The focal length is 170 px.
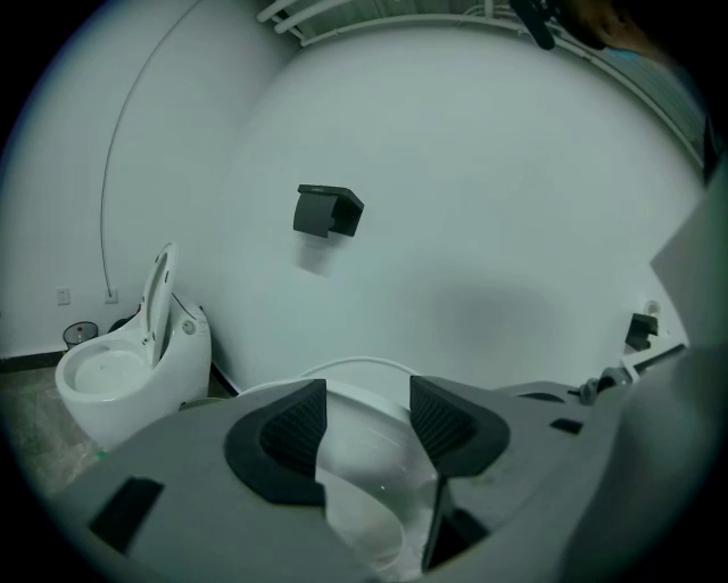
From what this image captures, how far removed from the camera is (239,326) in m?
0.712

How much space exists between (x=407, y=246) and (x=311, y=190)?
309 mm

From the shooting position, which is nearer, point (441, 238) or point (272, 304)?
point (441, 238)

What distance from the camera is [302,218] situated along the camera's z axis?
44.1cm

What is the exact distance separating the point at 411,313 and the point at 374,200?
1.123ft

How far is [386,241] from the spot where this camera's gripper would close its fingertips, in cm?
40.7

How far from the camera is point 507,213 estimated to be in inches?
13.65

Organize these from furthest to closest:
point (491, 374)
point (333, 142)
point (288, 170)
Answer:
point (288, 170) > point (333, 142) > point (491, 374)

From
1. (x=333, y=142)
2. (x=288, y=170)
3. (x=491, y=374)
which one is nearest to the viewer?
(x=491, y=374)

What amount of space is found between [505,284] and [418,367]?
12.60 inches

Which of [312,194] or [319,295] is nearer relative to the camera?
[312,194]

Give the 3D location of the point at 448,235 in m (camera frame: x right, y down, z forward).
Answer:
(0.214, -0.149, 0.406)

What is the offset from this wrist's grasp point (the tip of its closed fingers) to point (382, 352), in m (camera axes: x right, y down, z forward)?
(0.040, 0.121, 0.371)

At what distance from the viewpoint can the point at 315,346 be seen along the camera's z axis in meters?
0.559

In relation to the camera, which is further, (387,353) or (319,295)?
(319,295)

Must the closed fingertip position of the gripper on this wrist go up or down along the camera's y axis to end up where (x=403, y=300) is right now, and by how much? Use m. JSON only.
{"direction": "up", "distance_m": 0.033}

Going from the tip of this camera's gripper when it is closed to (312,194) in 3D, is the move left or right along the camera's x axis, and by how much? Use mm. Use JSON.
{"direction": "left", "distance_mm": 156}

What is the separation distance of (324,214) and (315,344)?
41.2cm

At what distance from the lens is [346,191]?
1.282 ft

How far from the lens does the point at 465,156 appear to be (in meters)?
0.370

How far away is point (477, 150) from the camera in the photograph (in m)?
0.356

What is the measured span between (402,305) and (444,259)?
0.543ft

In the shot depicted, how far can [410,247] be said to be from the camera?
0.442 m

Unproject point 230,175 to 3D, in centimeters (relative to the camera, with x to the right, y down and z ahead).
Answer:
(-81.5, -70.2, 74.7)

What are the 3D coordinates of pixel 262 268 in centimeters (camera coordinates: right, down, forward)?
(-42.7, -10.1, 63.7)

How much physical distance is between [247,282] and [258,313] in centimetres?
15.4

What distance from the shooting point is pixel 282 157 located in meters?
0.593
